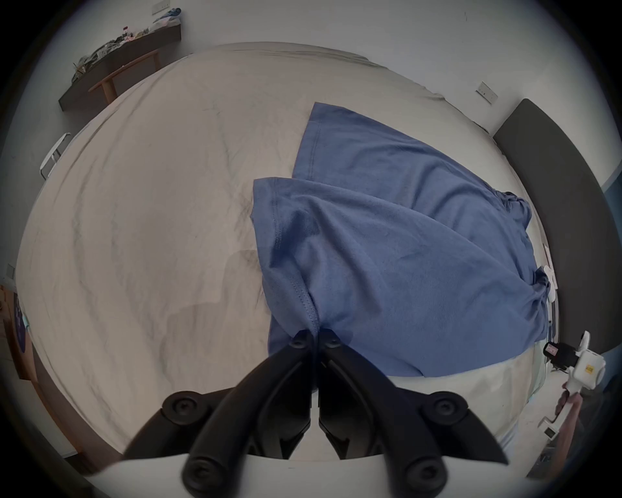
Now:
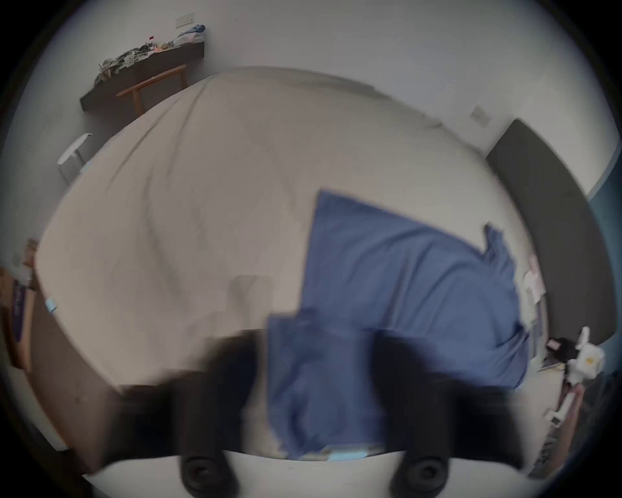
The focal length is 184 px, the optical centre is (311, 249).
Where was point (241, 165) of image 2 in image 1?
[207, 120]
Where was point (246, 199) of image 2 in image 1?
[204, 156]
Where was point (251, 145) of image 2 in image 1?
[224, 100]
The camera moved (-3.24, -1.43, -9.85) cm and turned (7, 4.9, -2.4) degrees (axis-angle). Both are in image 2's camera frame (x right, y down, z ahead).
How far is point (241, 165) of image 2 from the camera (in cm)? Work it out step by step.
In image 1: (207, 120)
Lens distortion: too large to triangulate
Estimated depth ~ 31.0 cm
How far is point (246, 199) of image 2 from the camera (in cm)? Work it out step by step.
In image 1: (204, 156)
Lens distortion: too large to triangulate
Estimated depth ~ 27.5 cm
